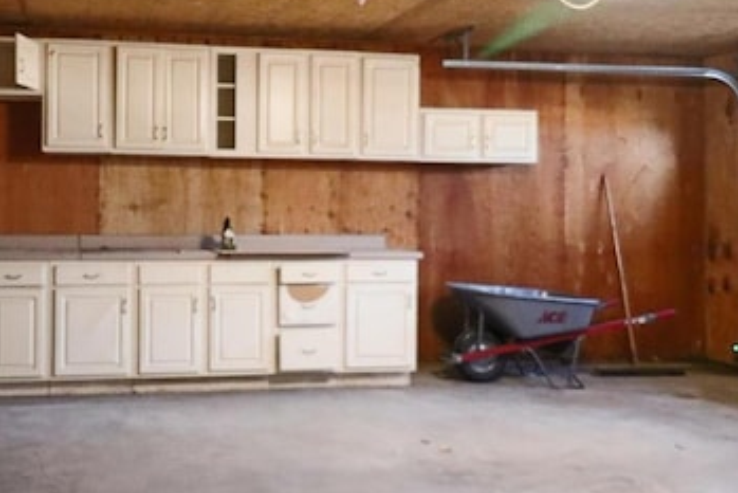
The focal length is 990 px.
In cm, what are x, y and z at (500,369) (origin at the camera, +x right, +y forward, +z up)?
(92, 712, -87)

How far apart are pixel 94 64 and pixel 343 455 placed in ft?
10.8

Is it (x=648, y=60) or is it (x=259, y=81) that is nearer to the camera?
(x=259, y=81)

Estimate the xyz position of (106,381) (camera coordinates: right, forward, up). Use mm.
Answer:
(-1704, 6286, -877)

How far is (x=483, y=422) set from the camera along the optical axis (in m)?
5.65

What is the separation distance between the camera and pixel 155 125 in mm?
6631

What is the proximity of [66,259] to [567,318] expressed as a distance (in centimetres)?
342

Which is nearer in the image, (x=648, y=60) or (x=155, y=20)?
(x=155, y=20)

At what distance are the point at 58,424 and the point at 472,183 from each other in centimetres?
381

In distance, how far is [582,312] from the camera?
706cm

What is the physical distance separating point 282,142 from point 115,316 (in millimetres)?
1701

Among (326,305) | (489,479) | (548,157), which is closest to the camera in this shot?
(489,479)

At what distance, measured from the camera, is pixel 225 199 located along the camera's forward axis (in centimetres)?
714

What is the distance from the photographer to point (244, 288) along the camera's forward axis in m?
6.47

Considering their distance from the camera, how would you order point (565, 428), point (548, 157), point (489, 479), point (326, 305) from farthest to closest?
point (548, 157)
point (326, 305)
point (565, 428)
point (489, 479)

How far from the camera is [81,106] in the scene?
21.3 feet

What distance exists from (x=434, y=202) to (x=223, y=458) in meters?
3.53

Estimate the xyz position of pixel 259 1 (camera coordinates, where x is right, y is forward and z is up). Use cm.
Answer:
(-68, 613, 149)

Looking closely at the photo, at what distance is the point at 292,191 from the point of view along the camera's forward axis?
7305 mm

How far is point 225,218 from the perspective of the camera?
7.09 metres

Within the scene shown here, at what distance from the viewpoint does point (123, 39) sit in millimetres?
6889

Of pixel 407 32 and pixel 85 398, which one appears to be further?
pixel 407 32

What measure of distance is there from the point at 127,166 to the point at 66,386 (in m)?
1.66
